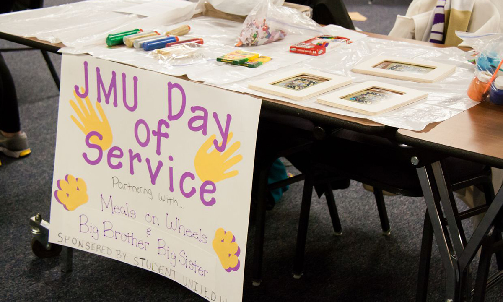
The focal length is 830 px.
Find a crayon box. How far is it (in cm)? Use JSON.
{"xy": [319, 45], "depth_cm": 240.7}
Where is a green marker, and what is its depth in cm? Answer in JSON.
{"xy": [120, 37], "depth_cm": 244.9}
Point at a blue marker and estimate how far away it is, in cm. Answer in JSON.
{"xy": [158, 43], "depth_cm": 240.2}
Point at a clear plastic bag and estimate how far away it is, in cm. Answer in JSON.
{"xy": [180, 54], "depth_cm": 232.4}
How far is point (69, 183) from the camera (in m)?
2.47
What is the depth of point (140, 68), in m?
2.25
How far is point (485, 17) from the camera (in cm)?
262.9
